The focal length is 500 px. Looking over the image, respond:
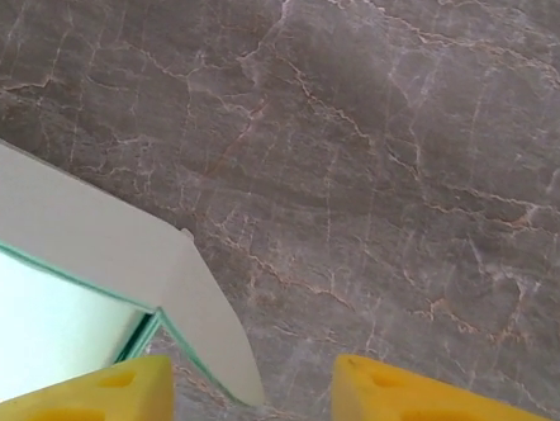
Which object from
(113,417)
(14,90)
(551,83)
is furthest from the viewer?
(551,83)

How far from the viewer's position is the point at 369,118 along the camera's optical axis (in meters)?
0.21

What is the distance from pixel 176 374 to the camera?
200 millimetres

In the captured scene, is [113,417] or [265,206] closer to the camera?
[113,417]

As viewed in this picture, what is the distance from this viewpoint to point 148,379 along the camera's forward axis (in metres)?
0.08

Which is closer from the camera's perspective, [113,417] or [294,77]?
[113,417]

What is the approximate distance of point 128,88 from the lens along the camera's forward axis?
20.3 centimetres

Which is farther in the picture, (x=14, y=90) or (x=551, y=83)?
(x=551, y=83)

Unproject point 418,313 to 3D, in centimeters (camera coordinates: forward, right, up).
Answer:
(21.1, 5.7, -4.3)

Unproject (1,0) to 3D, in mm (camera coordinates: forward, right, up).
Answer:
(199, -118, 89)

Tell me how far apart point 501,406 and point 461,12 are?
0.19 meters

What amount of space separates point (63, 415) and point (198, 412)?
140 millimetres

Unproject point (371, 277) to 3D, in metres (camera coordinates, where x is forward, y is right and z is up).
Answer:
(0.210, 0.038, -0.027)

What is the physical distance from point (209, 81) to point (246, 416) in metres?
0.14

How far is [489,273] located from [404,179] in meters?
0.05

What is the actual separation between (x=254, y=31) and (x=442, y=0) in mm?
85

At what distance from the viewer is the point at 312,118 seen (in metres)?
0.21

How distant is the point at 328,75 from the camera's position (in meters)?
0.21

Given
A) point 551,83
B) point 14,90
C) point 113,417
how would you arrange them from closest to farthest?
1. point 113,417
2. point 14,90
3. point 551,83

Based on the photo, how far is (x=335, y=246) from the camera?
209 mm

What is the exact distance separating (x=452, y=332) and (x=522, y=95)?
0.350 feet

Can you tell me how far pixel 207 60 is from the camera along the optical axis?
0.21m

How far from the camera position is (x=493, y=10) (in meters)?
0.22
